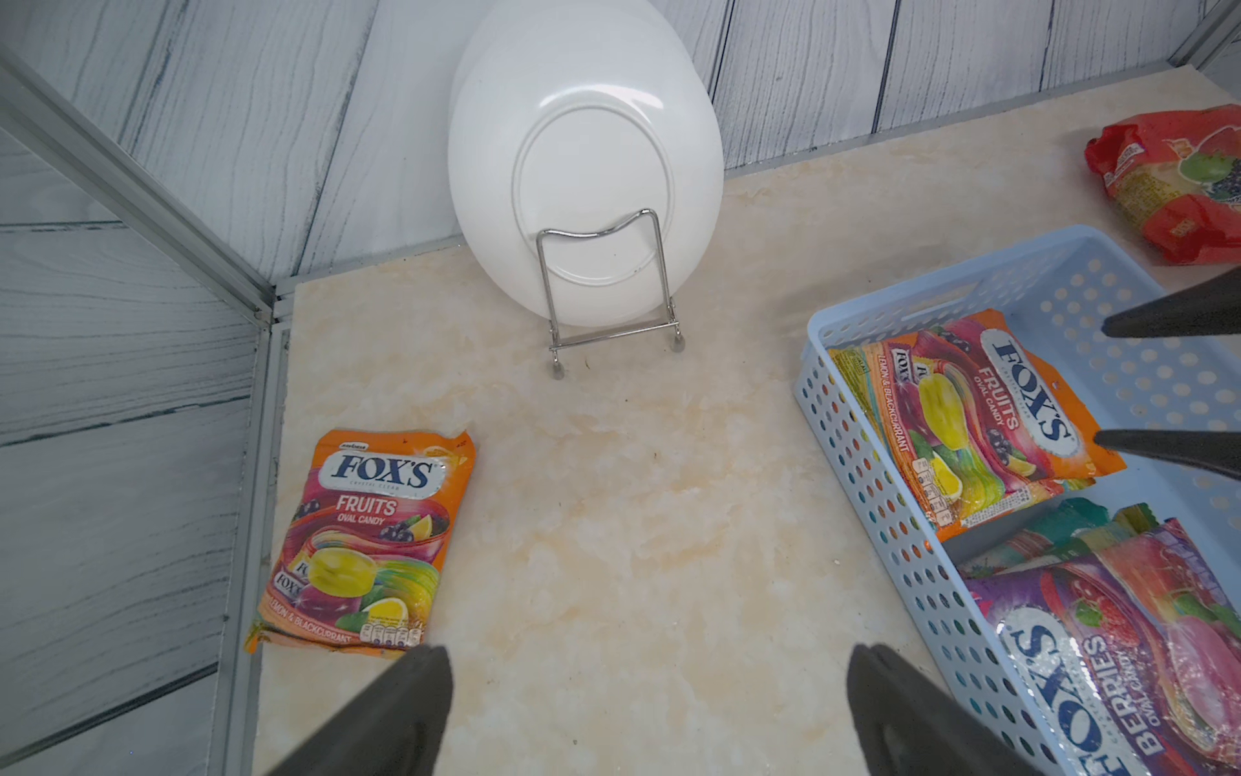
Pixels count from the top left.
the orange candy bag near (359,564) width ... 11.9 centimetres
the white plate near (583,133) → the orange candy bag near (359,564) length ... 31.6 centimetres
viewer distance to the white plate ... 27.8 centimetres
